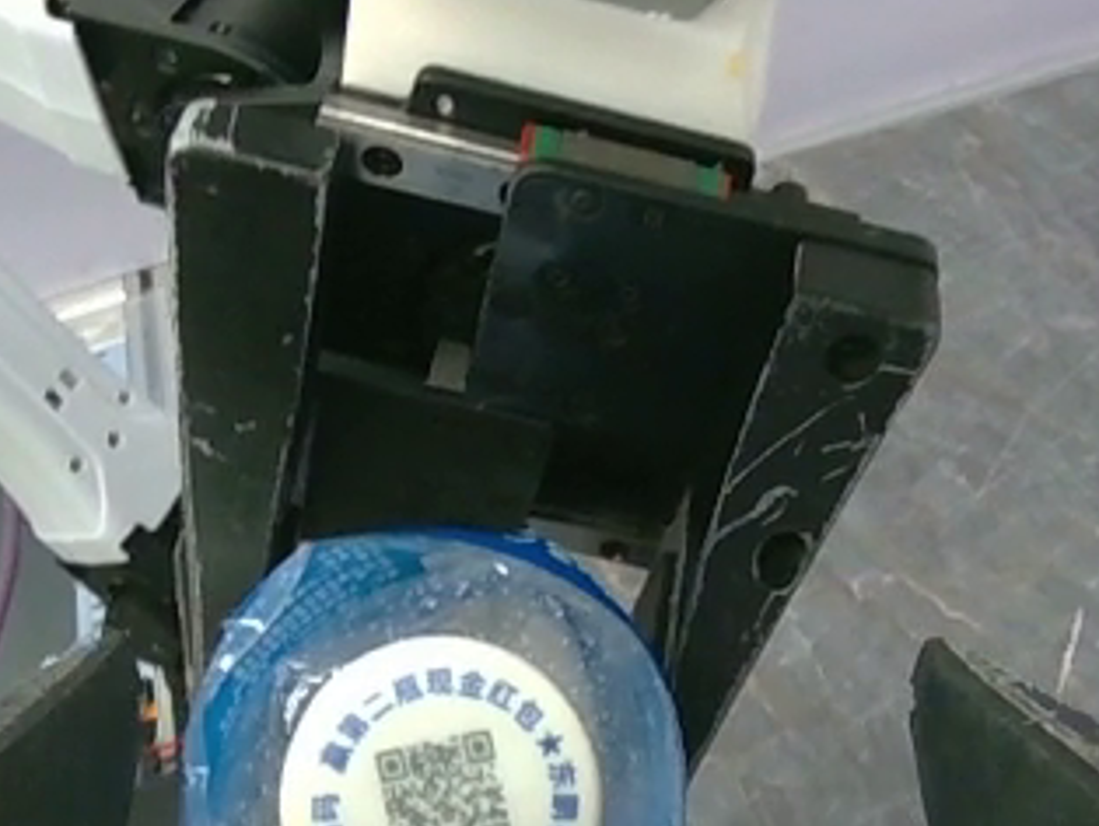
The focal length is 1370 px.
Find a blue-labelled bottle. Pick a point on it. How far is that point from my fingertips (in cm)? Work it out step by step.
Where the fingertips would meet: pixel (525, 677), depth ≈ 14.9 cm
Blue-labelled bottle: pixel (435, 736), depth ≈ 12.6 cm
Ahead = object depth - fingertip depth = 12.6 - 14.9 = -2.3 cm
Right of the fingertips ≈ -0.8 cm
Down from the fingertips ≈ 0.2 cm
Total distance = sqrt(ahead^2 + right^2 + down^2) = sqrt((-2.3)^2 + (-0.8)^2 + 0.2^2) = 2.4 cm
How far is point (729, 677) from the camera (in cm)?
20.7
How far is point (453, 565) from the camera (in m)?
0.167
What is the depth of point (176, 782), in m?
0.643
